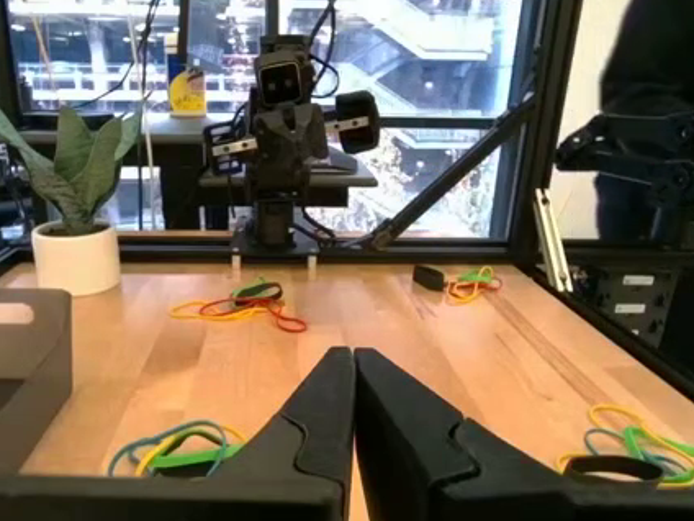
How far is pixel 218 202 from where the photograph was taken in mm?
1076

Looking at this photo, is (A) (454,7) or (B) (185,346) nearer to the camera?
(B) (185,346)

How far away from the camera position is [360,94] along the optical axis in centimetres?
58.2

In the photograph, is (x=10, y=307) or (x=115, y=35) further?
(x=115, y=35)

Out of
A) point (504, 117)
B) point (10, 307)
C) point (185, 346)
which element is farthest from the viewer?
point (504, 117)

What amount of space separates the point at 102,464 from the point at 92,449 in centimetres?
2.0

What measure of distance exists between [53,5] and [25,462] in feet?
9.720

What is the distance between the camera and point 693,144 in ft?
2.514

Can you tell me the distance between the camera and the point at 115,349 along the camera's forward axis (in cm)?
48.7

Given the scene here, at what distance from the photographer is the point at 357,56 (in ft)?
10.356

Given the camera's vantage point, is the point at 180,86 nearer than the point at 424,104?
Yes

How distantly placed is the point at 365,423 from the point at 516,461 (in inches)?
1.21

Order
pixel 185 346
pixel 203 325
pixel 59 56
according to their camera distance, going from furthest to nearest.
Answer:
pixel 59 56
pixel 203 325
pixel 185 346

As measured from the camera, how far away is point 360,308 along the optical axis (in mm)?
623

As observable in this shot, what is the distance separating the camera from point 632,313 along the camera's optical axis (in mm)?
854

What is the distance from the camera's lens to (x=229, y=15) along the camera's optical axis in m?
2.042

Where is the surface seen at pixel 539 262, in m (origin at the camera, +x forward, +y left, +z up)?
(0.808, -0.277, -0.004)

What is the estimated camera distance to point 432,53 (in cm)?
326.2

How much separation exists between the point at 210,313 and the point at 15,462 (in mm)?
280

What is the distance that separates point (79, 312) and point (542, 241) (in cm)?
60.9

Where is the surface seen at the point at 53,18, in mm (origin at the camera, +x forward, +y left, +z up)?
(2595, 1509, 1242)

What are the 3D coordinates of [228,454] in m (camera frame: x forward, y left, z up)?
(0.329, 0.076, -0.124)

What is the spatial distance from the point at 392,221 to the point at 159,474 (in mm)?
531
